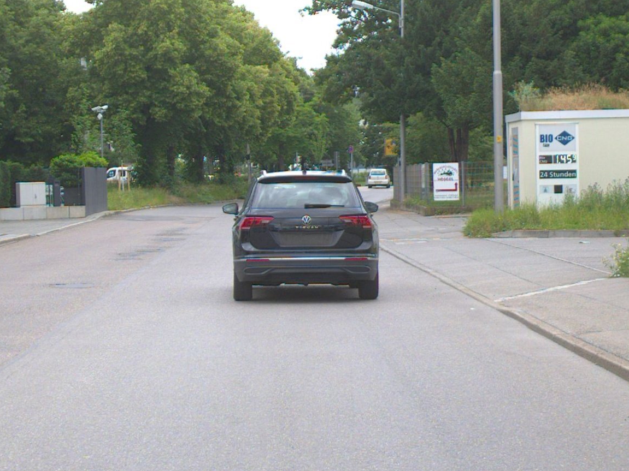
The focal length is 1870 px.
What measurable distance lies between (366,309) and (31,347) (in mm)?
5203

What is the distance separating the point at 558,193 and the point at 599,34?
64.8 ft

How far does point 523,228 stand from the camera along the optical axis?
1648 inches

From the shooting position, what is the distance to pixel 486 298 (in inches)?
918

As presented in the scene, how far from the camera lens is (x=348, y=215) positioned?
2215 centimetres

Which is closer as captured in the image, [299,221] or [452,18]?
[299,221]

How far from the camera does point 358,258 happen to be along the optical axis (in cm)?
2200

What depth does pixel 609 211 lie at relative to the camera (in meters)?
41.2

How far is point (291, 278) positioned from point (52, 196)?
49807 millimetres

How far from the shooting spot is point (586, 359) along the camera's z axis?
15168 mm

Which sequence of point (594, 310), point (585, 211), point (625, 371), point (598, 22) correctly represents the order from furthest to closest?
point (598, 22), point (585, 211), point (594, 310), point (625, 371)

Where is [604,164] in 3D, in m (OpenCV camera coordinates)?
(7.13, -1.75, 46.25)

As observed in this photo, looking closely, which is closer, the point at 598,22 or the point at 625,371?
the point at 625,371

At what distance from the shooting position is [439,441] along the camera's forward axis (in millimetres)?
10738

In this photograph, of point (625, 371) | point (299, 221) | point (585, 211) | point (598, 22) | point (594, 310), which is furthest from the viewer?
point (598, 22)

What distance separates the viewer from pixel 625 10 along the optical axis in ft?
210

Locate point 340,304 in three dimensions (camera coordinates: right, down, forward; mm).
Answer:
(309, 818, 22521)

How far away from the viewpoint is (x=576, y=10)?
211 feet

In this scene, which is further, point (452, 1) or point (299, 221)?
point (452, 1)

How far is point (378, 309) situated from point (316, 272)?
0.97m

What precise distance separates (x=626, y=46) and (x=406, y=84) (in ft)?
44.2

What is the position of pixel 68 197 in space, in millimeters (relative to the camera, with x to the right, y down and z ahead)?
(-9484, -1437, 71823)

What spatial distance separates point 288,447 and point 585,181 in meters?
34.5
